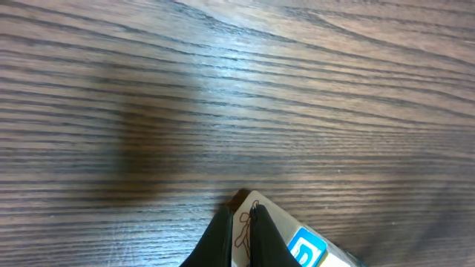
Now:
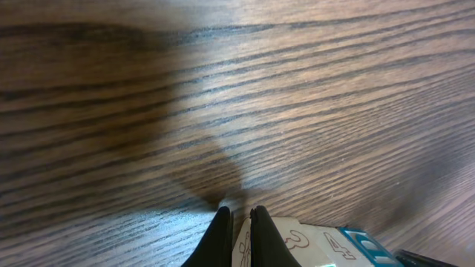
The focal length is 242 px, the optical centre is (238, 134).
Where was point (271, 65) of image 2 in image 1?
[289, 67]
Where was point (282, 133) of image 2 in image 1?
[290, 123]
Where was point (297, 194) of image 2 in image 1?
[294, 190]
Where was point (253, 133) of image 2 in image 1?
[267, 114]
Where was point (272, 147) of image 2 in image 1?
[280, 133]
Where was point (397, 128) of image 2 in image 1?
[390, 160]
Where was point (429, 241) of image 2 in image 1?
out of view
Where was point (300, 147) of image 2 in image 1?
[302, 143]
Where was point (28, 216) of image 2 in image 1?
[93, 115]
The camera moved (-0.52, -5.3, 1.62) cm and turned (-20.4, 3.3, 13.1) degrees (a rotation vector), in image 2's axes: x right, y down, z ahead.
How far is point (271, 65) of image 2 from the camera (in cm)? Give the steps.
Same point in image 1: (289, 67)
Lens distortion: small
Without the rotation = (289, 67) rotated by (20.4, -3.3, -13.1) degrees = (252, -50)
Parallax in y = -50 − 65 = -115 px
Pixels from centre = -50 − 134 = -184 px
Depth = (focal length × move down − pixels from centre × move ahead) / parallax = (242 × (-5.3) − (-184) × 1.62) / (-115) = (-1282.6 − (-298.08)) / (-115) = -984.52 / (-115) = 8.6 cm
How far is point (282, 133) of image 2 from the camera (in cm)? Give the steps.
Same point in image 1: (290, 123)
Lens distortion: small
Without the rotation = (290, 123) rotated by (20.4, -3.3, -13.1) degrees = (265, 21)
Parallax in y = 21 − 133 = -112 px
Pixels from centre = 21 − 134 = -113 px
Depth = (focal length × move down − pixels from centre × move ahead) / parallax = (242 × (-5.3) − (-113) × 1.62) / (-112) = (-1282.6 − (-183.06)) / (-112) = -1099.54 / (-112) = 9.8 cm
